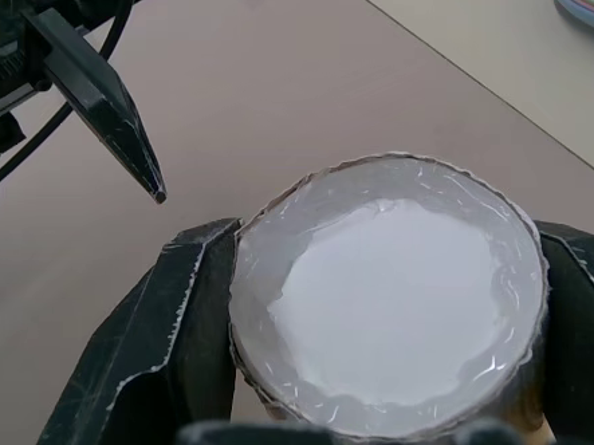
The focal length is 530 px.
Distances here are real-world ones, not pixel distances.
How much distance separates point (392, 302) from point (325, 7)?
0.437 m

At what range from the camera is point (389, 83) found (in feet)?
1.270

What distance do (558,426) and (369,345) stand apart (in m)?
0.030

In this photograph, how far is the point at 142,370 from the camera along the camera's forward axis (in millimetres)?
62

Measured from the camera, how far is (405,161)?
104 millimetres

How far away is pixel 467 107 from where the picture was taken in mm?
350

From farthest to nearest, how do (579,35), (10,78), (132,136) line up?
1. (579,35)
2. (10,78)
3. (132,136)

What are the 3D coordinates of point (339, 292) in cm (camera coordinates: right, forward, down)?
(0.7, 9.1, 1.2)

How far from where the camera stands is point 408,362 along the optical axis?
8.0 cm

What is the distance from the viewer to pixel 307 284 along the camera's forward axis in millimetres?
93

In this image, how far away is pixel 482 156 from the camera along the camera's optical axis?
1.059ft

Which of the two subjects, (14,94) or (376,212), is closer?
(376,212)

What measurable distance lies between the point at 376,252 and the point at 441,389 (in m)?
0.027

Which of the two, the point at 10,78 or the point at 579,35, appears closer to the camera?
the point at 10,78

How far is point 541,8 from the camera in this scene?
38.0 centimetres

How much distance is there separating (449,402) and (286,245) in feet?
0.132

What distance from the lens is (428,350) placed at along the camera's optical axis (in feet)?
0.263

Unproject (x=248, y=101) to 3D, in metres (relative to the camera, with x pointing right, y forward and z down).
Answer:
(-0.038, 0.423, -0.097)

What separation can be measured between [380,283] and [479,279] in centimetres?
1.6

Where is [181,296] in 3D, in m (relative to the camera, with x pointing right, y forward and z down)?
(-0.015, 0.072, 0.010)

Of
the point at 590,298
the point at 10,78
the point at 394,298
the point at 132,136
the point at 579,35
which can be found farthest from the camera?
the point at 579,35

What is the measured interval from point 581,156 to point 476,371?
0.895 ft

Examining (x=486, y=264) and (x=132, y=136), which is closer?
(x=486, y=264)
